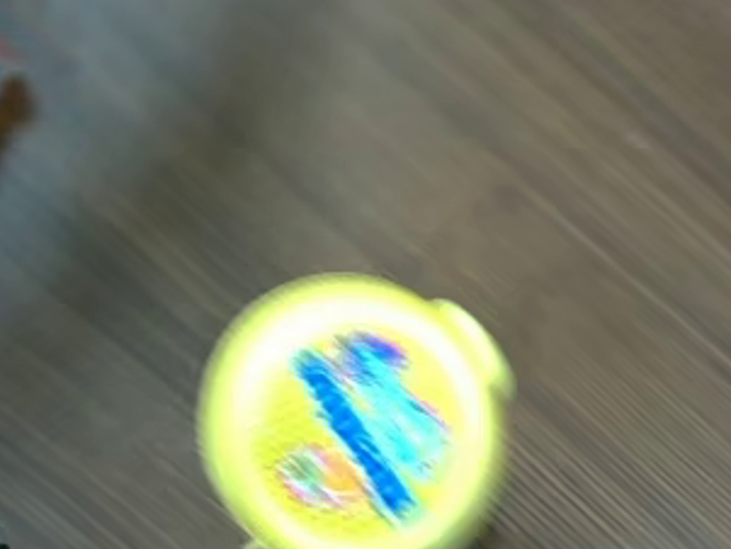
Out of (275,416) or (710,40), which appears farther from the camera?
(710,40)

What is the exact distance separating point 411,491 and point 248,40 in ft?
0.534

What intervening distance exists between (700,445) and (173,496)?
16.8cm

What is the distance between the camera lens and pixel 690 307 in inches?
10.33

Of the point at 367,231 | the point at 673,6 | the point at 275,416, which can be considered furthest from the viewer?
the point at 673,6

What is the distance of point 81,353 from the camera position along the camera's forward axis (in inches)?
8.96

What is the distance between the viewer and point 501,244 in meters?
0.254

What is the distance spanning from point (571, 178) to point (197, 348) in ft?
0.436

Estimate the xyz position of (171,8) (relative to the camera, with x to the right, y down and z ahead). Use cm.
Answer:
(-6.0, -8.2, 24.7)

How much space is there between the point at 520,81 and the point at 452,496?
16.5cm

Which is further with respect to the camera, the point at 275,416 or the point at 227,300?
the point at 227,300

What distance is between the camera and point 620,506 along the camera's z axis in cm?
24.8

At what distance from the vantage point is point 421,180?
253mm

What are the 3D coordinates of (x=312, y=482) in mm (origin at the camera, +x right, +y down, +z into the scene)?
(-9, 37, 140)

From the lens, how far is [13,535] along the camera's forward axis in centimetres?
21.8

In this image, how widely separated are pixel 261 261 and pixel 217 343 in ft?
0.091

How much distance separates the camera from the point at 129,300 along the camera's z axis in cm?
23.2

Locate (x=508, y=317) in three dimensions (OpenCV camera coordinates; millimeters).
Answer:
(46, 14, 251)

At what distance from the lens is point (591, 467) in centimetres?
24.8

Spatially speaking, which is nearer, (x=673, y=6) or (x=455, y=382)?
(x=455, y=382)

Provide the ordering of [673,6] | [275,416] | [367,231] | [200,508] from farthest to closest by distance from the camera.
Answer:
[673,6] > [367,231] > [200,508] > [275,416]

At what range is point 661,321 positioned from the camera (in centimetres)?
26.0

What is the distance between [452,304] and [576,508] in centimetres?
7.5
